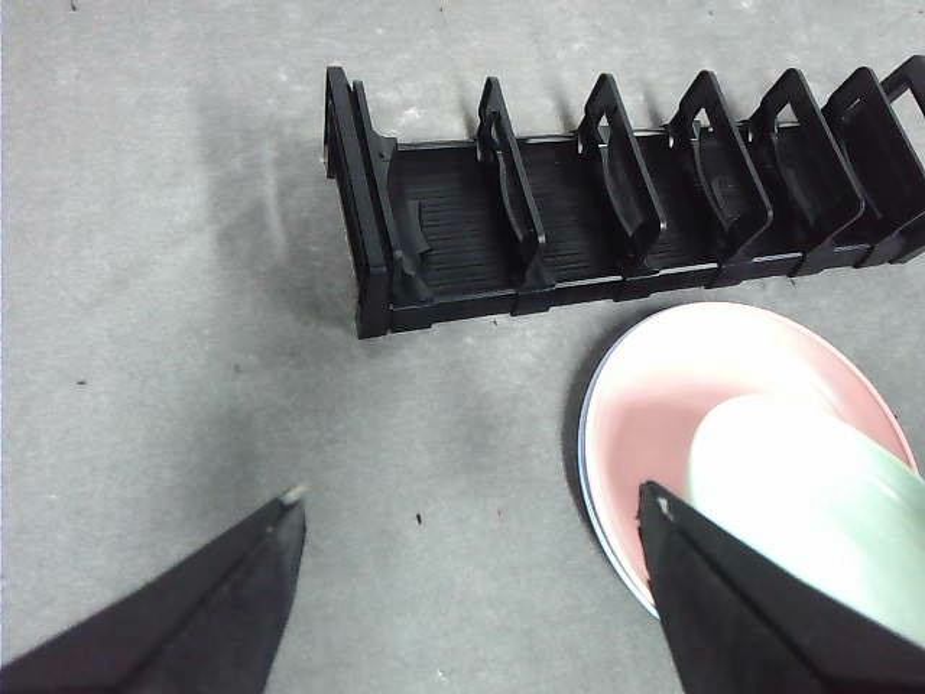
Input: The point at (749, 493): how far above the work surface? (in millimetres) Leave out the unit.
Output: 0
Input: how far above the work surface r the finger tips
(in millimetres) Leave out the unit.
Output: 222
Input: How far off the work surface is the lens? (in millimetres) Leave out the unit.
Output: 345
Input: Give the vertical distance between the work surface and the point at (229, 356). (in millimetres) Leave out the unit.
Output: 0
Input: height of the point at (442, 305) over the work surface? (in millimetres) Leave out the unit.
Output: 20
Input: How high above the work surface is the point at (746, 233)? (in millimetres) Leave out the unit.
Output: 53
